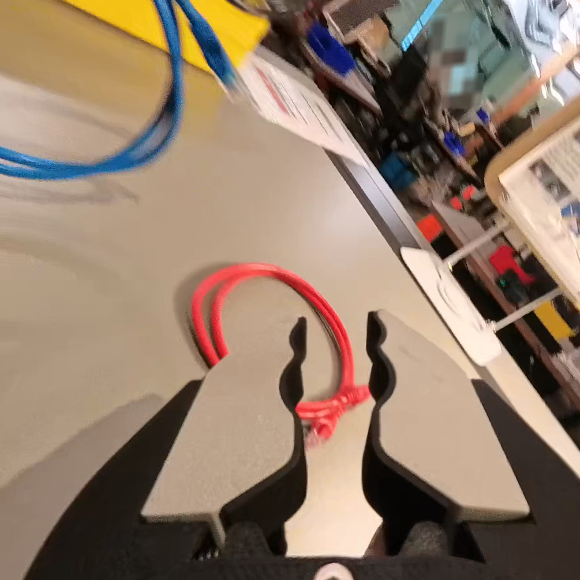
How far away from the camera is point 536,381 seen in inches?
57.11

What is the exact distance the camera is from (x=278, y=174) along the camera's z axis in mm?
489

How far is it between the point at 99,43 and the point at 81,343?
355 millimetres

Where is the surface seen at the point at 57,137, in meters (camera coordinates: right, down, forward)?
(-0.162, -0.104, 0.304)

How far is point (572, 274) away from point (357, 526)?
1.645 ft

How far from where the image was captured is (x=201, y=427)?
0.080 m

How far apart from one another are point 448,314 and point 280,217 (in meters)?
0.310

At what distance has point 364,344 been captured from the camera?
356mm

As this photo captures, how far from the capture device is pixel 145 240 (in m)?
0.284

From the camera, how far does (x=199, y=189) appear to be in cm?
36.5

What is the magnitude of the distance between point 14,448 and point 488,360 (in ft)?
1.854

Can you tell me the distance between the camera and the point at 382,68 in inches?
183.68

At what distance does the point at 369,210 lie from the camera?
0.615 m

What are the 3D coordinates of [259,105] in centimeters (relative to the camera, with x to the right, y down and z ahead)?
(-3.7, -27.0, 59.4)

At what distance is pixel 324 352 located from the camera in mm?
314

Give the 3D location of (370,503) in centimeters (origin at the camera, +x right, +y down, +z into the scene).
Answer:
(1.8, 4.7, 7.1)
